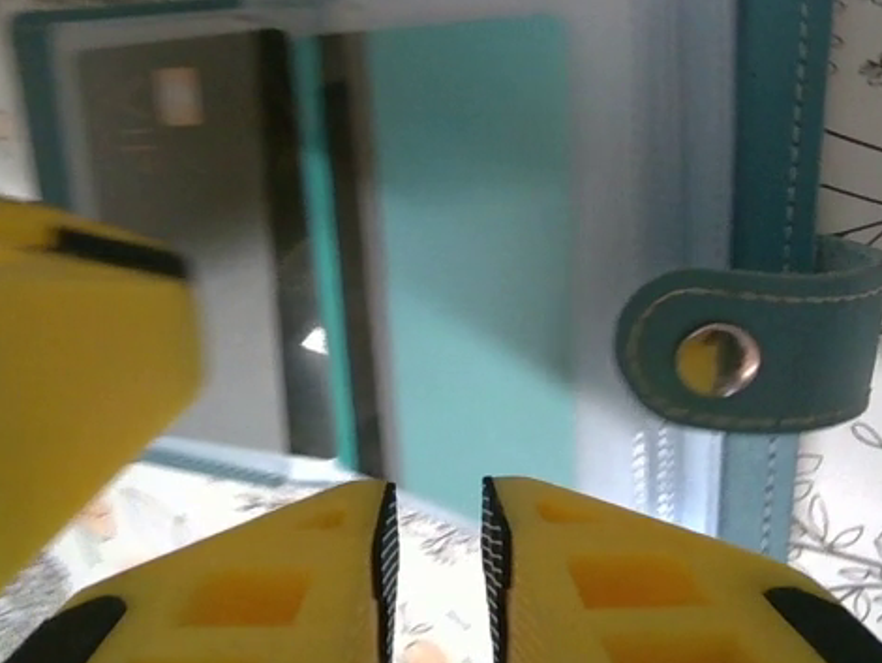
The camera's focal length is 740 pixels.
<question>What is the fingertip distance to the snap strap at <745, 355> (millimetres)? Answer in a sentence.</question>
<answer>The straight-line distance between the gripper tips and the snap strap at <745, 355> is 43 mm.</answer>
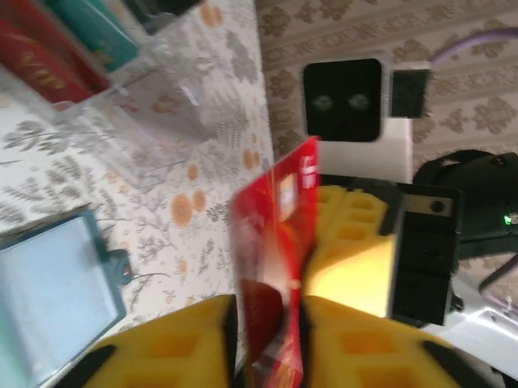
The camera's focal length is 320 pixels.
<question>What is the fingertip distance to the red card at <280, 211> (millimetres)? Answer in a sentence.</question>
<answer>The straight-line distance between the gripper tips and the red card at <280, 211> is 35 mm.</answer>
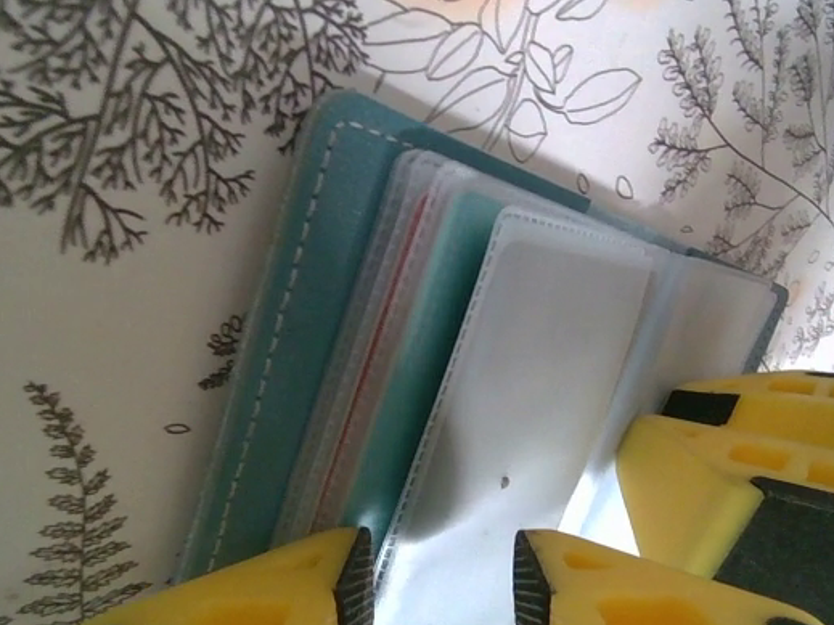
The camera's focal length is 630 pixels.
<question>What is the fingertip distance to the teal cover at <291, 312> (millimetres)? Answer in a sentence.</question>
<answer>The straight-line distance between the gripper tips and the teal cover at <291, 312> is 43 mm.</answer>
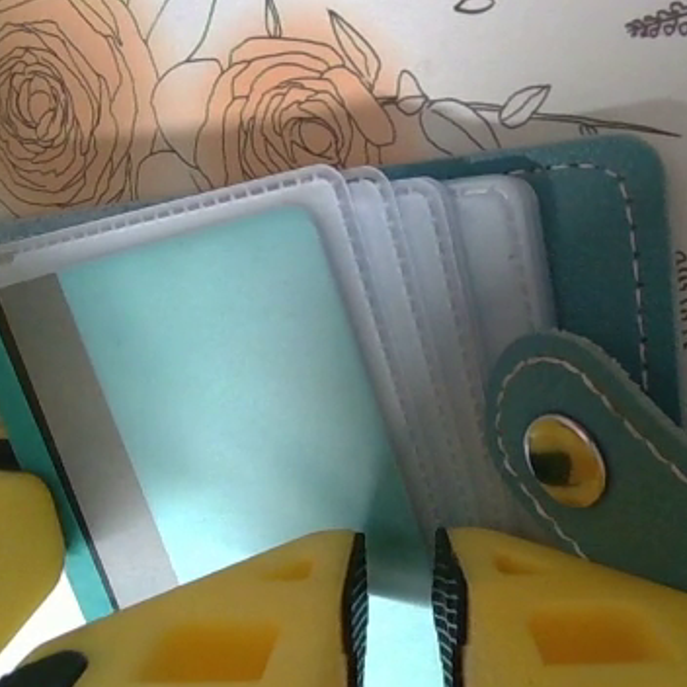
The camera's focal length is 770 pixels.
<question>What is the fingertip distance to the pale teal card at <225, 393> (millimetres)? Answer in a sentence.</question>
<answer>The straight-line distance between the gripper tips and the pale teal card at <225, 393> is 30 mm.</answer>
